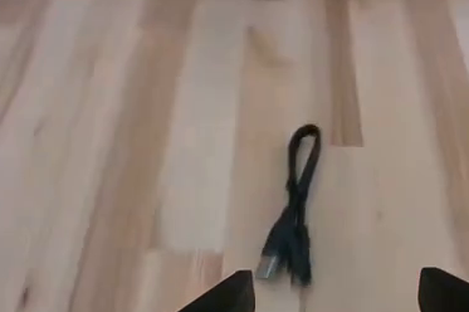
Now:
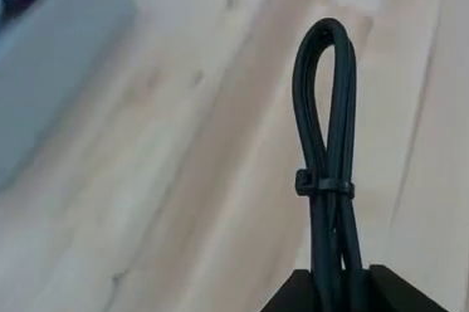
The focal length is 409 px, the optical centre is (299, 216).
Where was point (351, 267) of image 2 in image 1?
on the gripper
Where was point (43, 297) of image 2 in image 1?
out of view
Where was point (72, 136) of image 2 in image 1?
out of view
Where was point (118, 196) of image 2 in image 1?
out of view
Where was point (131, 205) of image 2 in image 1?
out of view
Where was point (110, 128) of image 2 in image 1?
out of view
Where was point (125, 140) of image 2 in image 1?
out of view
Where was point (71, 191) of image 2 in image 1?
out of view
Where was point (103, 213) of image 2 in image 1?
out of view
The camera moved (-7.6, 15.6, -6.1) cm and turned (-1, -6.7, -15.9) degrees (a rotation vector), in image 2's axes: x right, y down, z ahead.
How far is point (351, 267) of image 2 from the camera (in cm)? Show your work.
Same point in image 1: it moves with the camera, so can't triangulate
Estimated depth ~ 9.2 cm
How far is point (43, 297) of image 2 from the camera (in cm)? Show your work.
Same point in image 1: out of view, so can't triangulate
Estimated depth ~ 18.9 cm
